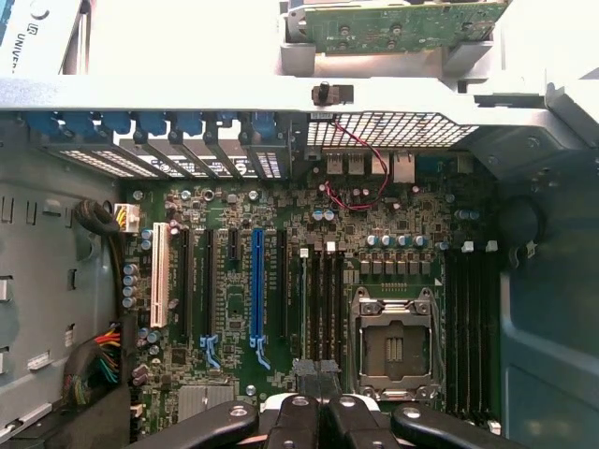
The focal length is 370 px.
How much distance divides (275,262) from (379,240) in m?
0.091

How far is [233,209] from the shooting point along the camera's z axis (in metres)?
0.320

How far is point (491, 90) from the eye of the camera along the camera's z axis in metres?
0.189

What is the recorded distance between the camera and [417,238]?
31.1 centimetres

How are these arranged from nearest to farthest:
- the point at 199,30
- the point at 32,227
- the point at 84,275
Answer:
1. the point at 32,227
2. the point at 84,275
3. the point at 199,30

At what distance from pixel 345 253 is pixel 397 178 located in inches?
2.99

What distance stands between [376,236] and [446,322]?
94 mm

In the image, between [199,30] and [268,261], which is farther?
[199,30]

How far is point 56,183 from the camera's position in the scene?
23.8cm

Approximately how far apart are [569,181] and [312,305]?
204mm

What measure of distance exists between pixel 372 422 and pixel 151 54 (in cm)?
36.4

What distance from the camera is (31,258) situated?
21.7 cm

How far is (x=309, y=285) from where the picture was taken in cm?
31.4

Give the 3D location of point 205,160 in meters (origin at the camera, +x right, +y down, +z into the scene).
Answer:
(-0.064, -0.047, 0.252)

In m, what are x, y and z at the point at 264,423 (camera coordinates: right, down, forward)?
(-0.008, 0.048, 0.090)

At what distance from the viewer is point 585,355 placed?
224 mm

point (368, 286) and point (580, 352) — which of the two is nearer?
point (580, 352)

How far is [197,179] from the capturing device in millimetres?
321

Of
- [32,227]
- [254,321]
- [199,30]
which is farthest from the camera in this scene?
[199,30]

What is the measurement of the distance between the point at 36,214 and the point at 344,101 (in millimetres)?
193

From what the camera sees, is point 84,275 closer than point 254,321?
Yes

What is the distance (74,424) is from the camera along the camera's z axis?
217 mm

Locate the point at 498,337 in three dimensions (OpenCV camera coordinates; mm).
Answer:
(171, 93, 314)
